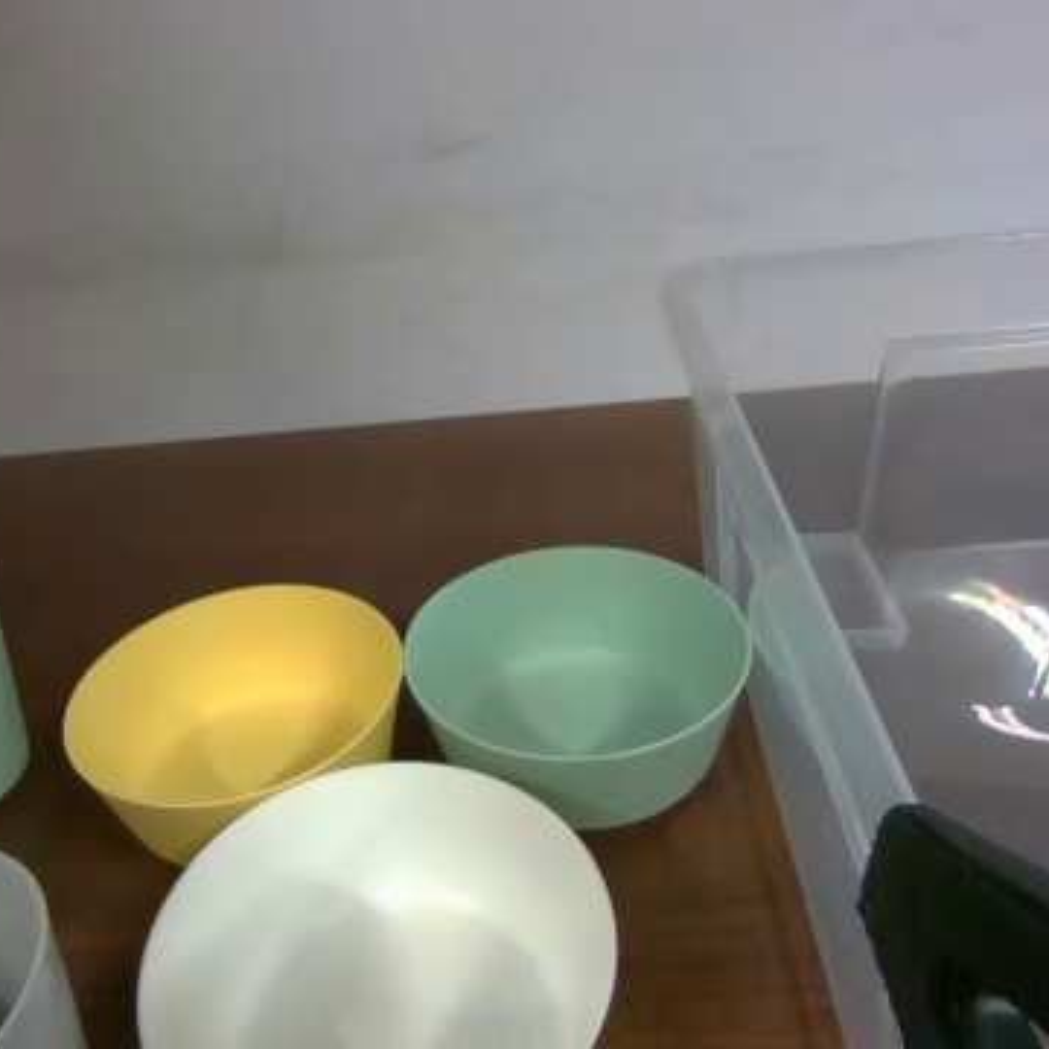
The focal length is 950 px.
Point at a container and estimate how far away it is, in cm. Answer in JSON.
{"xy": [237, 697], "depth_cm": 38.8}
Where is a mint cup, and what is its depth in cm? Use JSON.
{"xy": [581, 645], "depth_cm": 38.7}
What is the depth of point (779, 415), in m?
0.41
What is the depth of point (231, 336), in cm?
61.9
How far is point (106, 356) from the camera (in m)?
0.63
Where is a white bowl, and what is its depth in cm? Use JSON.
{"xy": [386, 919], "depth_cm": 28.4}
